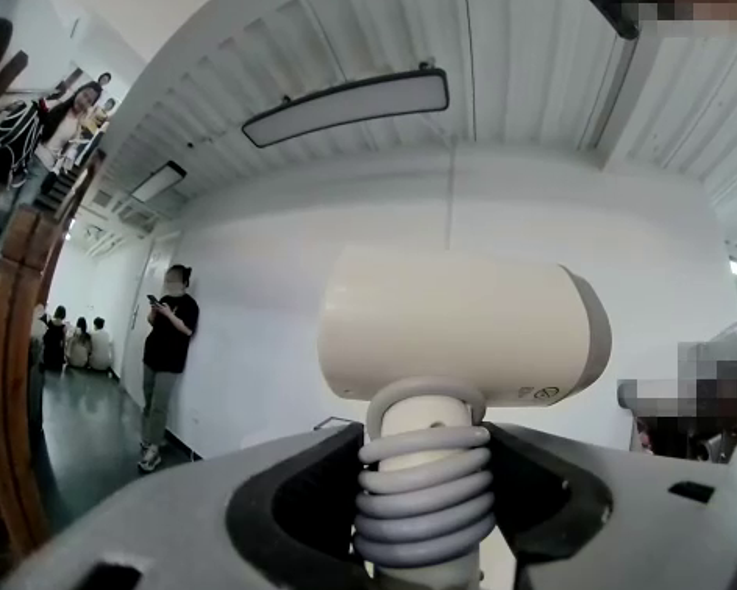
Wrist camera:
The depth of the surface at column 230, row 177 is 232.5 cm.
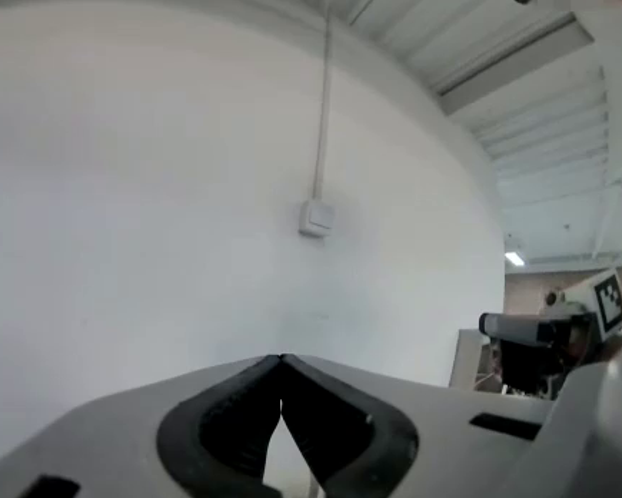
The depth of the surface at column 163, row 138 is 43.9 cm.
